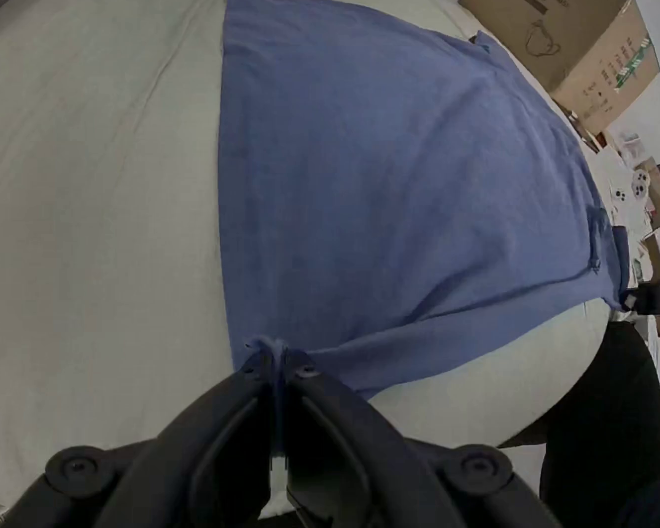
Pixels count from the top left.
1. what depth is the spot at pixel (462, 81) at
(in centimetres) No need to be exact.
Approximately 32 centimetres
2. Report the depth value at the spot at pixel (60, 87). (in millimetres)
Approximately 127 millimetres
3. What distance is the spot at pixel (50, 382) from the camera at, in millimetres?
Approximately 86 millimetres
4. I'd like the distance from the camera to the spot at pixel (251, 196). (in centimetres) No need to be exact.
Approximately 16 centimetres
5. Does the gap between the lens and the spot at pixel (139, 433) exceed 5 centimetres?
Yep
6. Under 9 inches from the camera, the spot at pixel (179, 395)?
Yep
